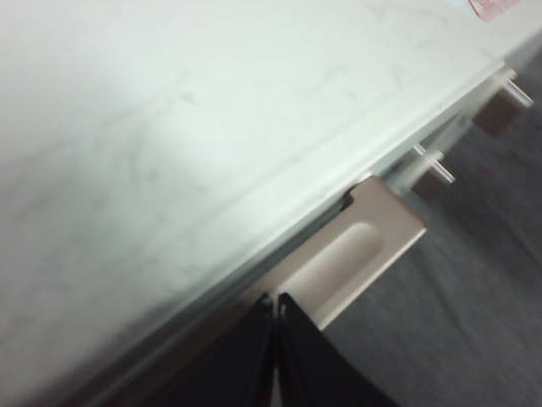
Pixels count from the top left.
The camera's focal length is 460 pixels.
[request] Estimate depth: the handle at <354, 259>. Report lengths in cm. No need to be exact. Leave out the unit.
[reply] 14
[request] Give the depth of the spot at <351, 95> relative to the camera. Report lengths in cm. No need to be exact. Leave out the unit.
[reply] 15
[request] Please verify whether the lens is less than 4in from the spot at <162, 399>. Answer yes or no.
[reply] Yes.
